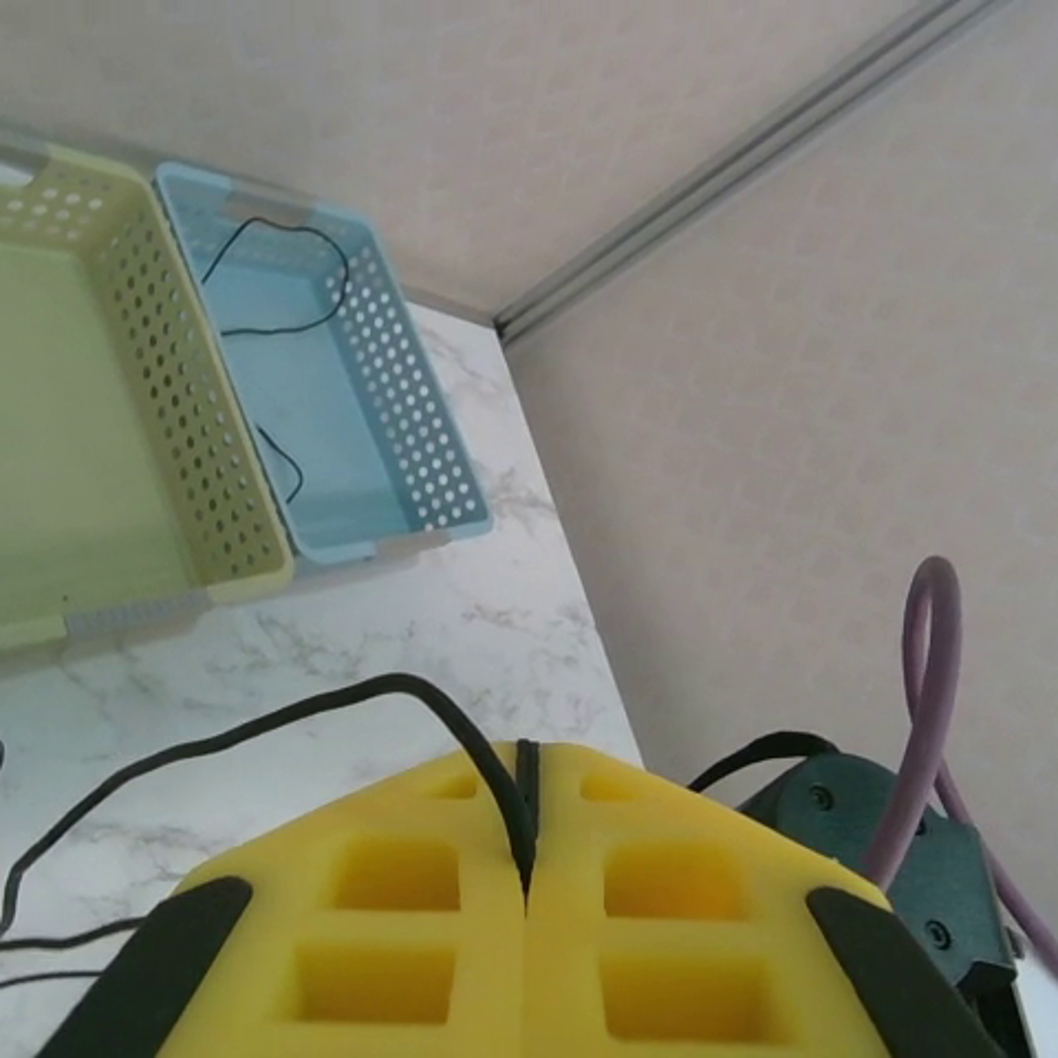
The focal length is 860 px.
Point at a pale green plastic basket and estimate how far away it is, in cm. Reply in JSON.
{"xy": [42, 468], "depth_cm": 50.5}
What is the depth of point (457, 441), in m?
0.70
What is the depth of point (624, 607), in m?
0.96
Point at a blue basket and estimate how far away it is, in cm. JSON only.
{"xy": [364, 457], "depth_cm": 72.8}
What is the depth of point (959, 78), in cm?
76.8
